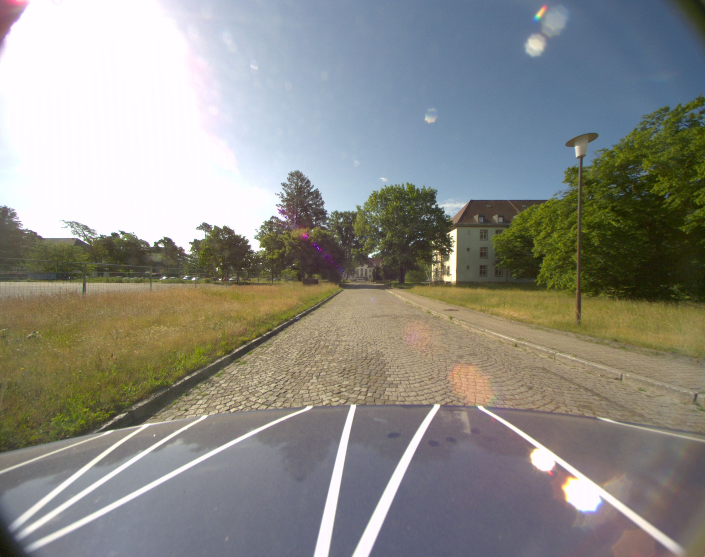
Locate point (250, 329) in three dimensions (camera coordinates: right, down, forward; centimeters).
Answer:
(-296, 138, 713)

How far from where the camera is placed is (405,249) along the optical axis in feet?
131

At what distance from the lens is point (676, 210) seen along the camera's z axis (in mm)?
15202

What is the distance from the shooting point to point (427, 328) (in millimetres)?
8313

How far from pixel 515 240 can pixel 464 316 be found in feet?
117

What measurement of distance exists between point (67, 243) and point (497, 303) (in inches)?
3950

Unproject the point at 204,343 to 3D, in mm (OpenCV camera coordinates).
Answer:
(-3153, 1315, 5231)

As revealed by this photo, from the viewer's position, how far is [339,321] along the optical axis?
9.87 metres

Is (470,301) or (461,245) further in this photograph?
(461,245)

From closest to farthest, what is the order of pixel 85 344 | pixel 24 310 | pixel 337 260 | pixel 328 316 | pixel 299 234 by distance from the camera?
pixel 85 344 < pixel 24 310 < pixel 328 316 < pixel 299 234 < pixel 337 260

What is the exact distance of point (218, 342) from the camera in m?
5.48

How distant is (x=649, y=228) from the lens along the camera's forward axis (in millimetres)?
16233

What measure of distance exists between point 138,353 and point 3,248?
11002 cm

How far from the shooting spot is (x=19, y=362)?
3863 millimetres

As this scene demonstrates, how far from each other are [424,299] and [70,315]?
17797mm

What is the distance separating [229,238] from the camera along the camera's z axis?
48.3 meters

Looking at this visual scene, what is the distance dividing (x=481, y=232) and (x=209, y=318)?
5092 centimetres

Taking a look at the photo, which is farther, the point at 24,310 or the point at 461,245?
the point at 461,245

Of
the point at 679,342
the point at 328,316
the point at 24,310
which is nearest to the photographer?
the point at 679,342

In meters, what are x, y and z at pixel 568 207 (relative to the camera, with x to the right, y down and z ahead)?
(14.19, -4.88, 16.34)

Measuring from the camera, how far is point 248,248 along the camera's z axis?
4828 cm

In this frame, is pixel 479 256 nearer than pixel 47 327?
No

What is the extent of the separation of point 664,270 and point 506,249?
25.1 meters
